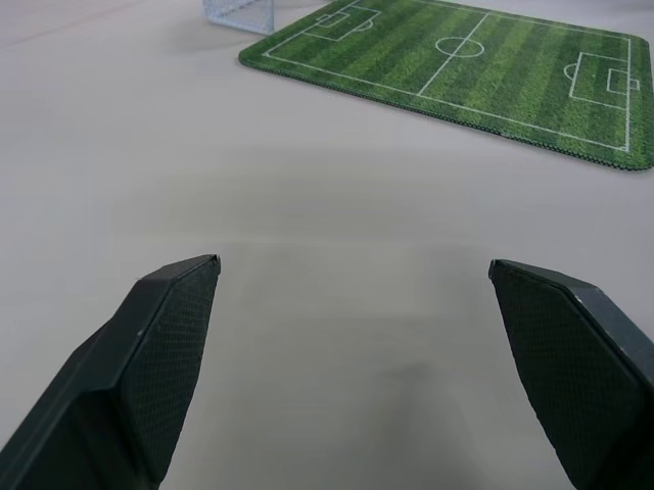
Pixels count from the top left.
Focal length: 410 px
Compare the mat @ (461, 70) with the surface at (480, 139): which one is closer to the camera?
surface at (480, 139)
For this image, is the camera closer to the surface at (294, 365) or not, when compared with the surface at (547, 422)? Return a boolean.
False
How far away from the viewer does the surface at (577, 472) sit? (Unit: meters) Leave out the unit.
0.067
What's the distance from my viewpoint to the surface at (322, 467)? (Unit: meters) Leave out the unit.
0.091
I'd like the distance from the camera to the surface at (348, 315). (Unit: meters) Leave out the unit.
0.121
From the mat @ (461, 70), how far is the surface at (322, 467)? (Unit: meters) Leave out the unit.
0.236
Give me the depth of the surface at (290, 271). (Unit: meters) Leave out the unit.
0.133
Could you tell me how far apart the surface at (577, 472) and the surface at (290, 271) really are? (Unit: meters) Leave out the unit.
0.091
